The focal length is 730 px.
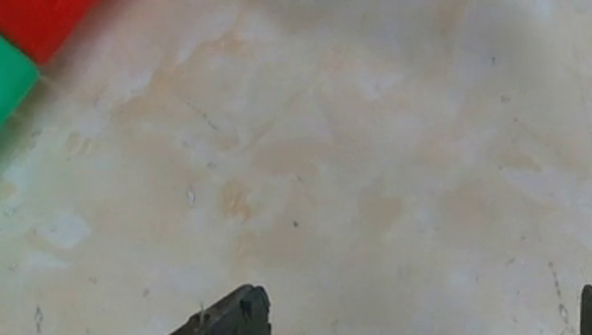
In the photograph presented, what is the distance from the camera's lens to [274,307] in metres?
0.24

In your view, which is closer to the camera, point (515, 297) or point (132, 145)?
point (515, 297)

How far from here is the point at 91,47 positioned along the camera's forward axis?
27.9 cm

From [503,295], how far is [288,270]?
7.3 centimetres

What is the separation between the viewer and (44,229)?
25.5 cm

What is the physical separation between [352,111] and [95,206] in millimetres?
93

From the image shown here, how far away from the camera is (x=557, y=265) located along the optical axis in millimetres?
240

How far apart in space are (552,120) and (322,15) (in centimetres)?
9.5

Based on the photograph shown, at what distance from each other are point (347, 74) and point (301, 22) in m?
0.03

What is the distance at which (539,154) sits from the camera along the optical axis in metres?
0.26

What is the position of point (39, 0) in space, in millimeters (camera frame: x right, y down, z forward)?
(-77, -51, 242)

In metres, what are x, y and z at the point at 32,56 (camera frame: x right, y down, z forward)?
(-0.080, -0.034, 0.244)

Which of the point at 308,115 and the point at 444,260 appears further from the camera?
the point at 308,115

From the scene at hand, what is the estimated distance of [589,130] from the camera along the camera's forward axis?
258 mm

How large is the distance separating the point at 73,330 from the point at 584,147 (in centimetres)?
18.6

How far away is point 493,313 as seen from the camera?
0.24 meters

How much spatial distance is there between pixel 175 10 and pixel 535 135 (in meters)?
0.14

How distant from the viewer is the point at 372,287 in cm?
24.1

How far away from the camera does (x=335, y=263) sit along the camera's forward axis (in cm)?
24.5

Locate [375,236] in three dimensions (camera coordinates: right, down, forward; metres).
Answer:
(0.028, 0.024, 0.248)

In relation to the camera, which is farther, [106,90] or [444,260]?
[106,90]
